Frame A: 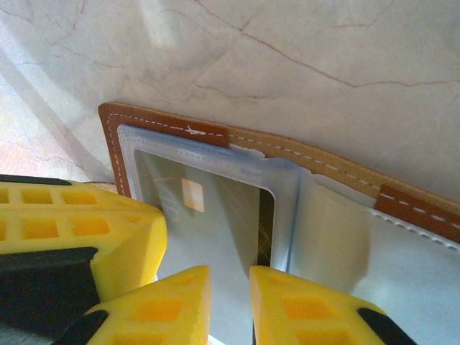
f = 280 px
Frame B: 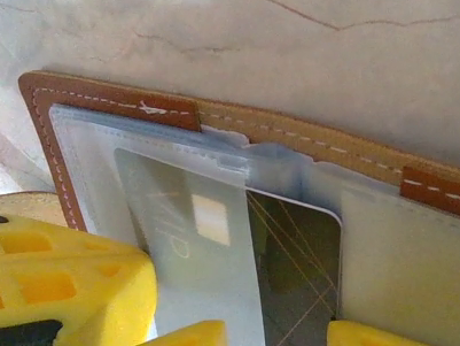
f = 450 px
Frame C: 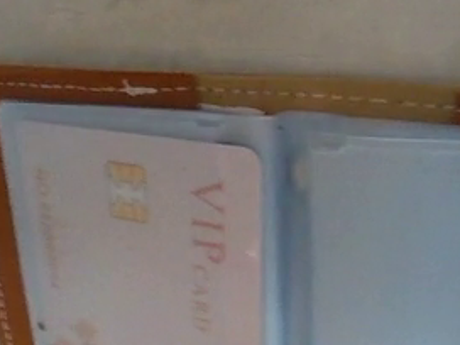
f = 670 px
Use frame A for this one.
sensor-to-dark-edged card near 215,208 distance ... 8.7 centimetres
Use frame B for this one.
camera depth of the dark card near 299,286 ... 8.8 centimetres
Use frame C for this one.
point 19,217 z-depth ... 14.1 centimetres
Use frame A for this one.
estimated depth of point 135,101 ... 10.2 centimetres
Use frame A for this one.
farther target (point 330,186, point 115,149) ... point 115,149
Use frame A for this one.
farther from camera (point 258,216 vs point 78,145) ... point 78,145
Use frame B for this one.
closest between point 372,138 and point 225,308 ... point 372,138
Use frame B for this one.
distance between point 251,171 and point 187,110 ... 2.0 centimetres
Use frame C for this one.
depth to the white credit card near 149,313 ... 12.8 centimetres
